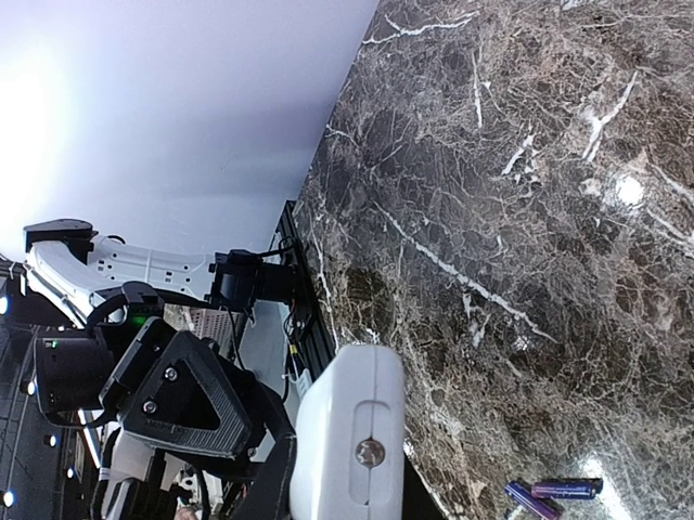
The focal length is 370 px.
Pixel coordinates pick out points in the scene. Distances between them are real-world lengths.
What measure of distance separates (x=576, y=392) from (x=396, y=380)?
0.18 meters

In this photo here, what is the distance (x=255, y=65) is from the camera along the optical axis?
562 mm

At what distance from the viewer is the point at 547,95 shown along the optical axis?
22.4 centimetres

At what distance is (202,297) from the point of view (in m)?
0.53

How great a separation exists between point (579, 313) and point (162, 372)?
24.0cm

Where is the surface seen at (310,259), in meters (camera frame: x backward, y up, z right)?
(-0.594, 0.002, -0.042)

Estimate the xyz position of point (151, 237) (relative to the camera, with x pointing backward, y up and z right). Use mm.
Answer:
(-727, 49, -396)

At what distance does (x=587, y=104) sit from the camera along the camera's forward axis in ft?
0.63

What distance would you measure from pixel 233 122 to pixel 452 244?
484 millimetres

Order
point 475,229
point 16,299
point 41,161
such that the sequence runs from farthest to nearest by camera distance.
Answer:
point 16,299
point 41,161
point 475,229

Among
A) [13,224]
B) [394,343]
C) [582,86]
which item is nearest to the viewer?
[582,86]

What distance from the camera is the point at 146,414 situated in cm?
16.2

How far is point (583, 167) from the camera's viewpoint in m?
0.20

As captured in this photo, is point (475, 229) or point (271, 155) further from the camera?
point (271, 155)

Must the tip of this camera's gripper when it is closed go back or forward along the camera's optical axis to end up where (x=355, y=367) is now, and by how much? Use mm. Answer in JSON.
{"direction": "back", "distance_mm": 22}

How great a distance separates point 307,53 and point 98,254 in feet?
1.52

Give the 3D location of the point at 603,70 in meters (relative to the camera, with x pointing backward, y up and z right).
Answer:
(-0.179, 0.125, 0.176)

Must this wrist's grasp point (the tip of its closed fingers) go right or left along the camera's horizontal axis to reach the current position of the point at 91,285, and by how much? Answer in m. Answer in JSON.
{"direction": "left", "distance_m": 0.257}

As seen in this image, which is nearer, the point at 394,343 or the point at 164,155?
the point at 394,343

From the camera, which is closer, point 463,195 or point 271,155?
point 463,195

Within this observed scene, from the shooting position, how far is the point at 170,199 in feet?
2.25

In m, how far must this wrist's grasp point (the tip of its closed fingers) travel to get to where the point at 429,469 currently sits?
0.24

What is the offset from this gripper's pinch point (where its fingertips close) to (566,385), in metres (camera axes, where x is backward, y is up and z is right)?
(-0.094, -0.023, 0.139)

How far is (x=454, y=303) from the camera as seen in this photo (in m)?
0.29

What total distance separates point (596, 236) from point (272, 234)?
0.69 meters

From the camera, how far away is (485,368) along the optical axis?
0.819ft

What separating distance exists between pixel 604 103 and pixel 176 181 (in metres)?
0.68
